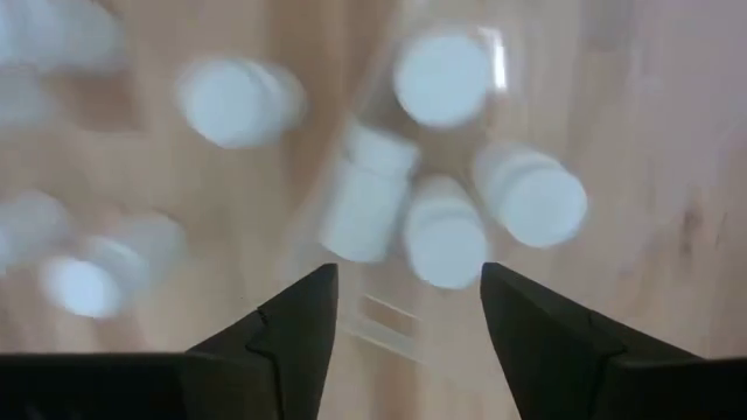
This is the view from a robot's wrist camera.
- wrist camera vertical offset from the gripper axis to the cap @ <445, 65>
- Up: 58 mm.
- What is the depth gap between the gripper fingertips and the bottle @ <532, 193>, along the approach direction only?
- Approx. 56 mm.
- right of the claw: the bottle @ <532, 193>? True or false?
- True.
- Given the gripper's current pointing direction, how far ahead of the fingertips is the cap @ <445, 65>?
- Approx. 61 mm.
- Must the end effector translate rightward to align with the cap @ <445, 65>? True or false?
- True.
